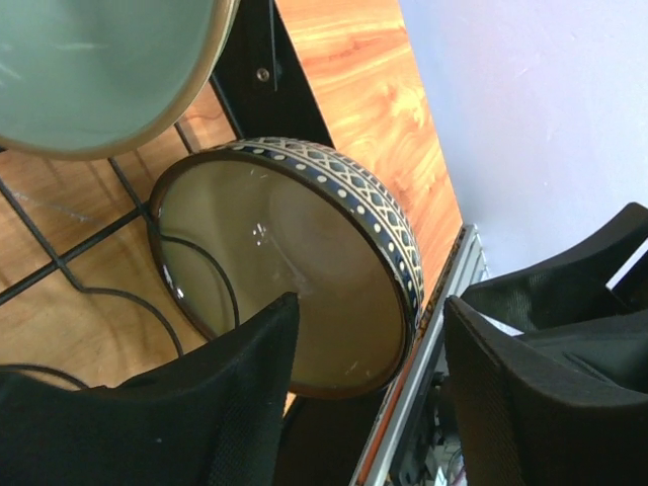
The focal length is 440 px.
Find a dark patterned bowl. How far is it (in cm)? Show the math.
Location: (281, 222)
Edge pixels: (163, 174), (413, 334)
Size in the image = √((413 − 163)² + (334 − 174)²) = 297 px
True size ≈ 11.1 cm
Distance = focal length × true size ÷ size in the image = 440 × 11.1 ÷ 297 = 16.4 cm
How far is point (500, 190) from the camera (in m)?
0.624
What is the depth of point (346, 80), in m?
0.367
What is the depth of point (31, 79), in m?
0.132
